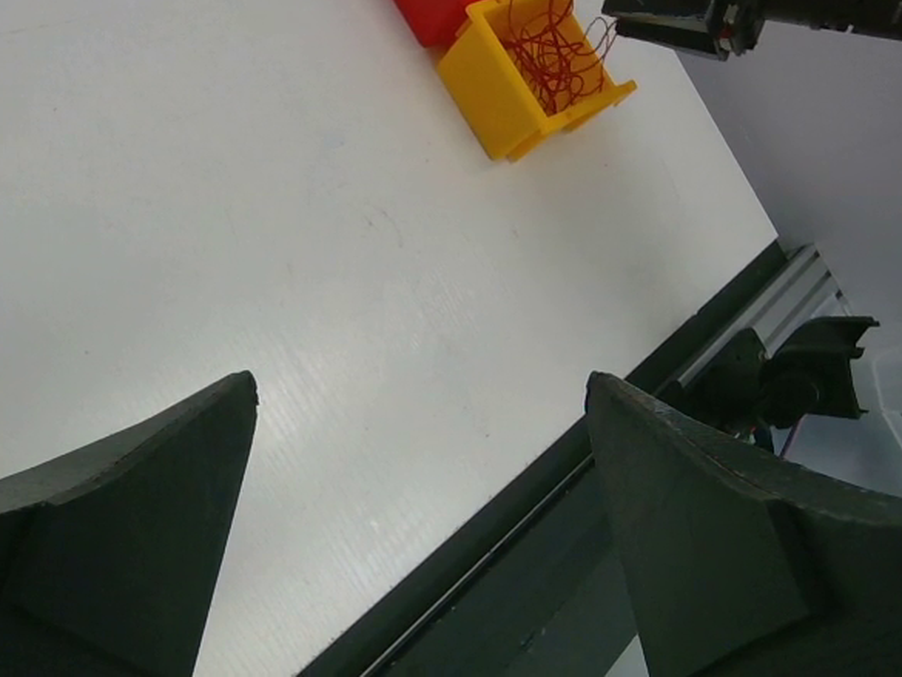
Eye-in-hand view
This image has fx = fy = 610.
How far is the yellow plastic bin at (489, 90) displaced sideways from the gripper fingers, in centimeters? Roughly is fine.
Right 5 centimeters.

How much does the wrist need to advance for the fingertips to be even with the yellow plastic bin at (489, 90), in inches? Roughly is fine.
15 inches.

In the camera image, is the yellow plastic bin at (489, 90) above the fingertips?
Yes.

